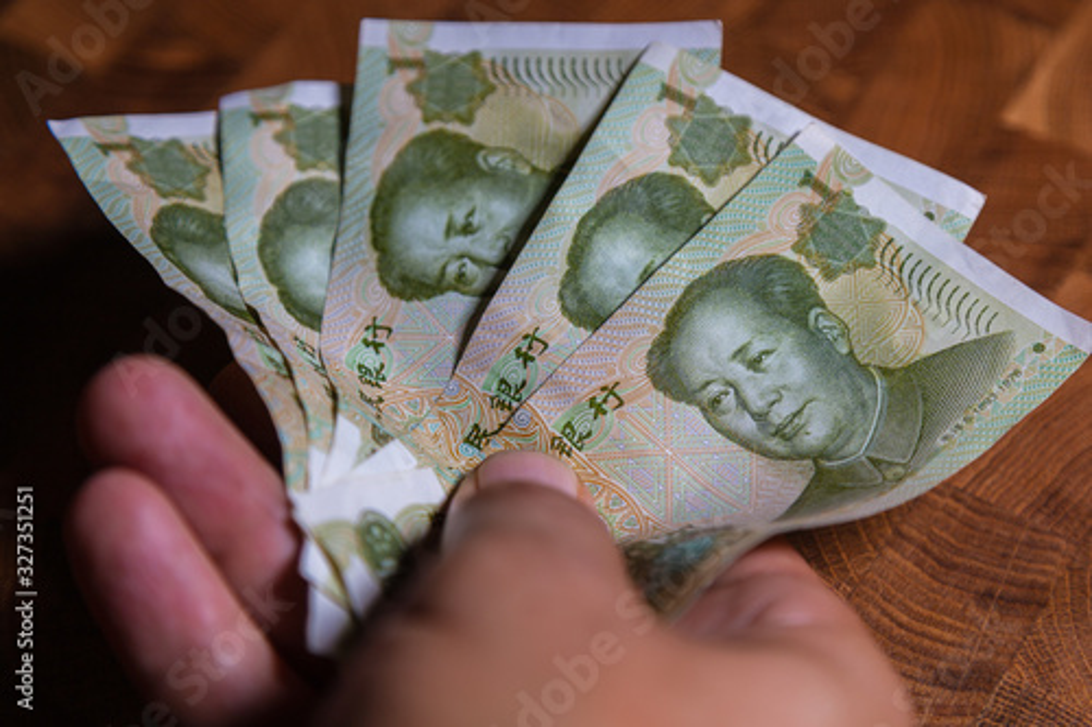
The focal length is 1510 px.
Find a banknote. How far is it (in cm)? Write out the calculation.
Position in the image: (643, 223)
Endpoints: (424, 428), (796, 110)
Size in pixels = √((796 - 424)² + (428 - 110)²) = 489 px
Actual size ≈ 7.8 cm
Distance = focal length × actual size / size in pixels = 1510 × 7.8 / 489 = 24.1 cm
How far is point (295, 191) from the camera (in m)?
0.249
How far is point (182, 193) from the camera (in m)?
0.244
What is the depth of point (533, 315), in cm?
24.1
